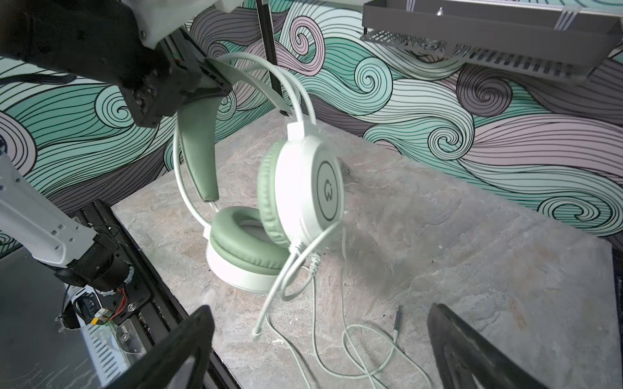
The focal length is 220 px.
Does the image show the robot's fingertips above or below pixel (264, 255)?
Below.
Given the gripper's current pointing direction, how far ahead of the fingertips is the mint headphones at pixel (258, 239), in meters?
0.111 m.
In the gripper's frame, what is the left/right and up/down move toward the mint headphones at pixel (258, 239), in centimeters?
Left by 5.9 cm, then down by 4.9 cm.
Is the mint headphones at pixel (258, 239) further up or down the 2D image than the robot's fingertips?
Up.
